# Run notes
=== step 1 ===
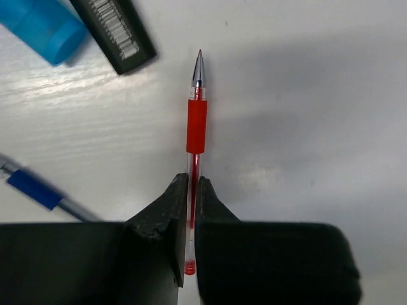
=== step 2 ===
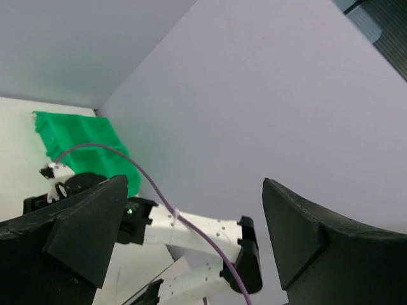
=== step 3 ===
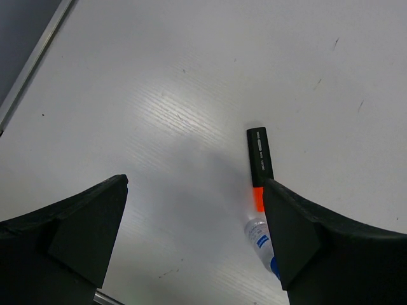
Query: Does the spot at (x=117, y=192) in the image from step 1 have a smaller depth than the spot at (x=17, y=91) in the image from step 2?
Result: Yes.
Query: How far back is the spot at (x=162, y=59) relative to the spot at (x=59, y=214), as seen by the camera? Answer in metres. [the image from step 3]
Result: Approximately 0.217 metres.
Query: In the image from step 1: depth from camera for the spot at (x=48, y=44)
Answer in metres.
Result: Approximately 0.118 metres.
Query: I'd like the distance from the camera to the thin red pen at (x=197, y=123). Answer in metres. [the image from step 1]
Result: Approximately 0.133 metres.
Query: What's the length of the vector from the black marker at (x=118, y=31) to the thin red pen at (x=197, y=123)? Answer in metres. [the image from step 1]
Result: Approximately 0.060 metres.
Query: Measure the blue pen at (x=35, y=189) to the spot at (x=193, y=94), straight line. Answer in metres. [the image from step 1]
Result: Approximately 0.106 metres.
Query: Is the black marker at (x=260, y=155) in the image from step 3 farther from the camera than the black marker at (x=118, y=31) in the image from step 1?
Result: Yes.
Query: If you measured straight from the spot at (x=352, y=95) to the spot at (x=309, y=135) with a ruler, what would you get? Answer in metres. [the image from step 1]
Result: Approximately 0.036 metres.
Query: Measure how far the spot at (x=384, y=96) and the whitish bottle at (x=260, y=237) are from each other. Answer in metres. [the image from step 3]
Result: Approximately 0.245 metres.
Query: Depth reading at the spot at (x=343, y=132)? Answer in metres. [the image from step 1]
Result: Approximately 0.159 metres.
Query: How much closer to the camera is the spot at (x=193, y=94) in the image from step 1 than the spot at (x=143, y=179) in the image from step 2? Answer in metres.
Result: 0.852 metres.
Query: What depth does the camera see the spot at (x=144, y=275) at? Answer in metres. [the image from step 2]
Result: Approximately 0.760 metres.
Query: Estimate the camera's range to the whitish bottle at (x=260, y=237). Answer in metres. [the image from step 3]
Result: Approximately 0.270 metres.
